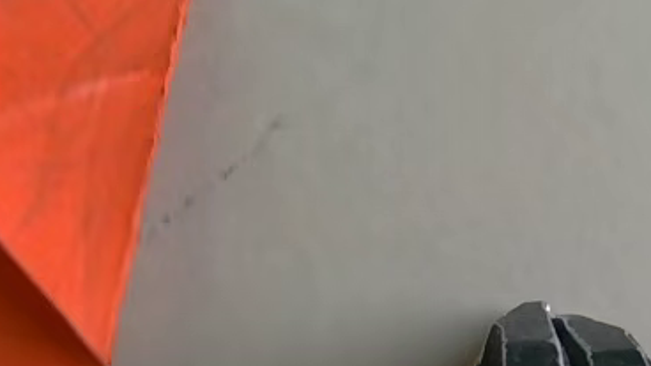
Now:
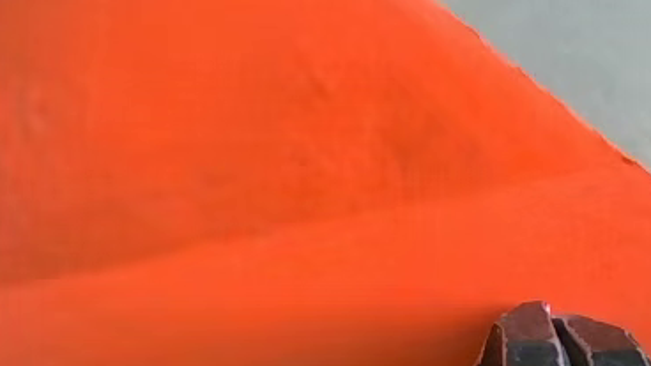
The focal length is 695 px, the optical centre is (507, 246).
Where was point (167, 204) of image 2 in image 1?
out of view
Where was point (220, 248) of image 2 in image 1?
out of view
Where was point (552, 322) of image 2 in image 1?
on the gripper
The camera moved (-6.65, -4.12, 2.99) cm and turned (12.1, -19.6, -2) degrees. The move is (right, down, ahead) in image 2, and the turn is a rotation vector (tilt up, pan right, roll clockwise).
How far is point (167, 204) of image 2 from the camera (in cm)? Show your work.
Same point in image 1: out of view, so can't triangulate
Depth by eye ≈ 11.1 cm
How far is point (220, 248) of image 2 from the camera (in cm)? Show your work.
Same point in image 1: out of view, so can't triangulate
Depth by eye ≈ 11.1 cm
